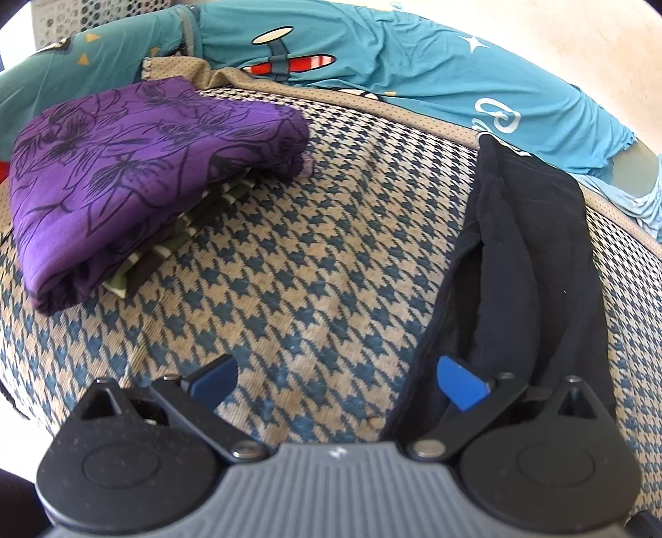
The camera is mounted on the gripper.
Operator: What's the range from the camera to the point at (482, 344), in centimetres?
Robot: 19.7 centimetres.
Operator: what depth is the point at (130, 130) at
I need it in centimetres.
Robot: 18.9 centimetres.
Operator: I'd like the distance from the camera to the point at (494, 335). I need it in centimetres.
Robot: 20.4 centimetres.
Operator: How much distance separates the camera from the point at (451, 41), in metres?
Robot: 0.345 metres.
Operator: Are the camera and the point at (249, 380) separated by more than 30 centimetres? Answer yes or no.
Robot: No.
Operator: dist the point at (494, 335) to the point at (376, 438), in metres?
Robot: 0.115 metres.
